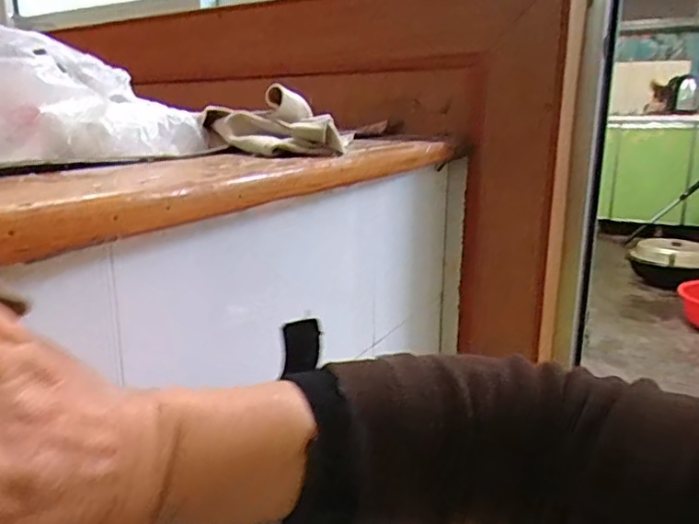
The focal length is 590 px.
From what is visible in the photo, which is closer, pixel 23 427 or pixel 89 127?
pixel 23 427

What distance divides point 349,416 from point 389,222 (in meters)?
0.457

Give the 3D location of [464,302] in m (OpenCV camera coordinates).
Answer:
(0.144, 0.052, 0.757)

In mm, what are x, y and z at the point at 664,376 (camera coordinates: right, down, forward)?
(1082, 394, 2094)

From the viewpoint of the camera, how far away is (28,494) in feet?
0.591

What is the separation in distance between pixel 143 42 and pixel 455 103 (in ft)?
1.475

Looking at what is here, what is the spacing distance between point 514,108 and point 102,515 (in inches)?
23.57

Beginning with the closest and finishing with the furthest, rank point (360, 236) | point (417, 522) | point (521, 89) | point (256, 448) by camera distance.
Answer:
point (256, 448) → point (417, 522) → point (521, 89) → point (360, 236)

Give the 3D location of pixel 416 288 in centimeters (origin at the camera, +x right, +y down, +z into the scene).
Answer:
(8.2, 3.2, 73.6)

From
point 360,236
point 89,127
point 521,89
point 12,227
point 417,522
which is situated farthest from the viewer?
point 360,236

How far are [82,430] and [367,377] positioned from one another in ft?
0.406

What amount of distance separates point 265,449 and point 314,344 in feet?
0.228

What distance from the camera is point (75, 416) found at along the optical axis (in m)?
0.205

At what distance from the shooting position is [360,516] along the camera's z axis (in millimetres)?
266

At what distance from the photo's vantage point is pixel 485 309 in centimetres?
76.3

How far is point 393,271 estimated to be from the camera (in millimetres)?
729

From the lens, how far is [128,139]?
41.4 cm

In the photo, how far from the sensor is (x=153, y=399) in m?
0.244

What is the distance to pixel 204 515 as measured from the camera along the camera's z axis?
23.9 cm

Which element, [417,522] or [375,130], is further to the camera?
[375,130]

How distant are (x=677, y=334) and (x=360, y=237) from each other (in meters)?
2.121

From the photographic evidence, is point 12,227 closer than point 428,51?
Yes

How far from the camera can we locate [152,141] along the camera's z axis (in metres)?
0.430
